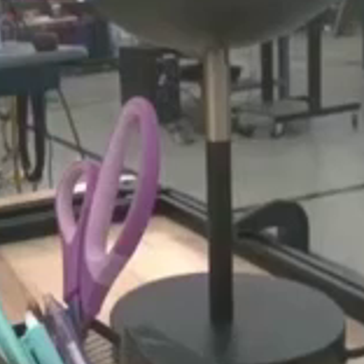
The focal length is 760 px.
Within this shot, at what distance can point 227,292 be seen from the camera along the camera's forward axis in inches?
20.68

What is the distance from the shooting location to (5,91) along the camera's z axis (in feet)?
4.02

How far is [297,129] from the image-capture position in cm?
528.7

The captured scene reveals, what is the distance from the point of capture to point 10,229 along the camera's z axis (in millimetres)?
772

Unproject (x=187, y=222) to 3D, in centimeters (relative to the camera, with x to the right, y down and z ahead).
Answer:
(0.2, 4.2, 79.6)

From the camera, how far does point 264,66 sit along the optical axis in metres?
5.58

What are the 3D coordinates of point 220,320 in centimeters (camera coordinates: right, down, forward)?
(2.3, 9.2, 52.3)

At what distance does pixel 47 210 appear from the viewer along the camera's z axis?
81.7 centimetres

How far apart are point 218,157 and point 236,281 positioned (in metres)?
0.12

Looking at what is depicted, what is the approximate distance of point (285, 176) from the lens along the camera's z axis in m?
4.24

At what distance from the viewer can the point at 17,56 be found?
1.24m

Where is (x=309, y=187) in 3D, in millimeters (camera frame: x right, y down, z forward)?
(582, 34, 3984)

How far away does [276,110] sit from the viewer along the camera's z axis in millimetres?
5241
